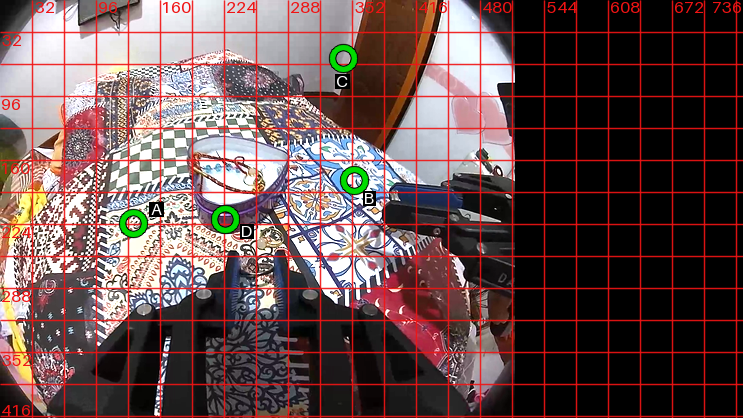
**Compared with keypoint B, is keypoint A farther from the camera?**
No.

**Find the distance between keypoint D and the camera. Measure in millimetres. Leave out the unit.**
149

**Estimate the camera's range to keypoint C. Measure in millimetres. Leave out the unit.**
1480

